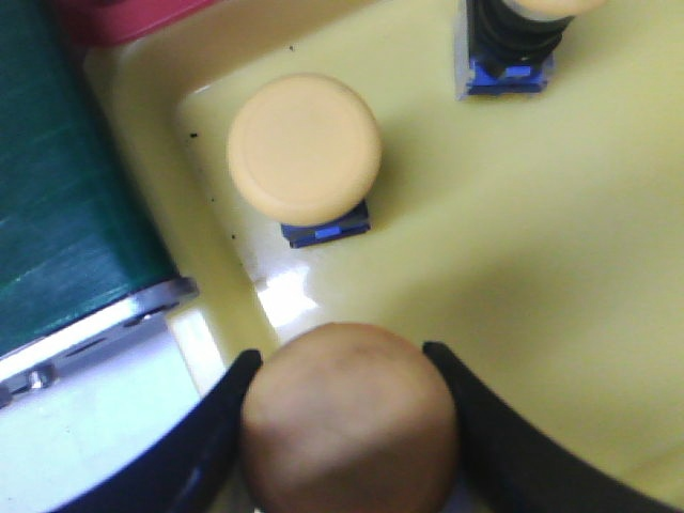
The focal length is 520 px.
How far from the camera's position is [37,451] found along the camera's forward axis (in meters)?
0.197

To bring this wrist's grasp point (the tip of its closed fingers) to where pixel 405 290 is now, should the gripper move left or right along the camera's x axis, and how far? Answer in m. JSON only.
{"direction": "right", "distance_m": 0.022}

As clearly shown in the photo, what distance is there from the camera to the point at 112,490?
0.067 meters

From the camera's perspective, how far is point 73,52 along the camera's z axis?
155 mm

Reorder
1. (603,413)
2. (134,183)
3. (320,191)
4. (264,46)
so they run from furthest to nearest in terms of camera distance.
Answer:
(264,46) > (603,413) > (134,183) > (320,191)

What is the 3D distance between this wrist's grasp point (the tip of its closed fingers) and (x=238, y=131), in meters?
0.066

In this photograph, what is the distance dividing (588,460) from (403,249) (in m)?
0.100

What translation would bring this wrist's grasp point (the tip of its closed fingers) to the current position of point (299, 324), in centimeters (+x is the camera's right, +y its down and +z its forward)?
(-1.8, -0.2, 8.1)

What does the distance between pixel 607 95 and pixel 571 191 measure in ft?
0.133

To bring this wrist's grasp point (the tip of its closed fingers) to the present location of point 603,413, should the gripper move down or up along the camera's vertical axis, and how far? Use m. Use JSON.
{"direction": "down", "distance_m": 0.029}

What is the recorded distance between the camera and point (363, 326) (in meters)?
0.098

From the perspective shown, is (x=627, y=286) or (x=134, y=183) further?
(x=627, y=286)

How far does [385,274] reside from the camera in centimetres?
20.0

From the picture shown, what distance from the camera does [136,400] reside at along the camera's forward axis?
198 millimetres

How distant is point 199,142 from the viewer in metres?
0.208

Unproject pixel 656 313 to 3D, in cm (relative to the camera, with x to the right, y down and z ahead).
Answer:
(11.4, 2.5, 19.3)

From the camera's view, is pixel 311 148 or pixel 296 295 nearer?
pixel 311 148

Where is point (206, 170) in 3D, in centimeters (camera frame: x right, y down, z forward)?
(-5.5, -2.9, 20.6)

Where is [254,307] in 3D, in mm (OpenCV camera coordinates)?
(-34, 23, 198)

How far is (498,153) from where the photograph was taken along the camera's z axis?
203mm

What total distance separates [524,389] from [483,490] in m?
0.127

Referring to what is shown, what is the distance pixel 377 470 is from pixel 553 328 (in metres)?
0.134

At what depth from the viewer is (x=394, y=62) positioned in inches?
8.25

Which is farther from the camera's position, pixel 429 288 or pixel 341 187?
pixel 429 288

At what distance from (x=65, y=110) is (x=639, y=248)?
0.197 m

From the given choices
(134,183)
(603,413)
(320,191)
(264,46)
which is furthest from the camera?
(264,46)

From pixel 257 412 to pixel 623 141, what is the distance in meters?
0.179
